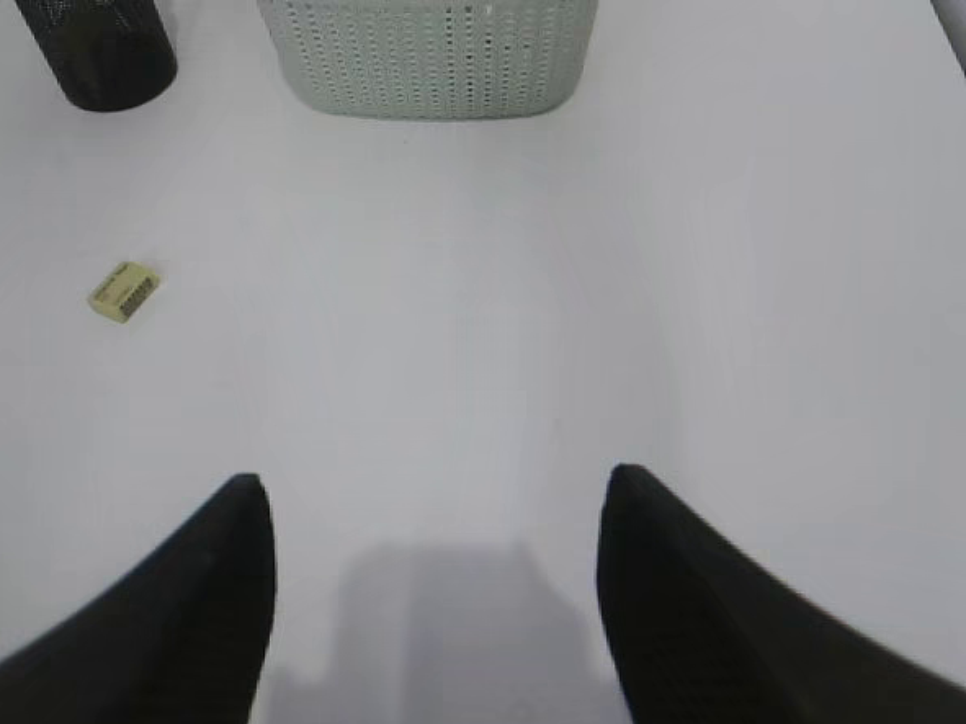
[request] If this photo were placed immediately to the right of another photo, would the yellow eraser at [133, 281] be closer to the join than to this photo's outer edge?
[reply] Yes.
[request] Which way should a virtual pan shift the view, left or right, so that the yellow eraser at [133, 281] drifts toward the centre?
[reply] Left.
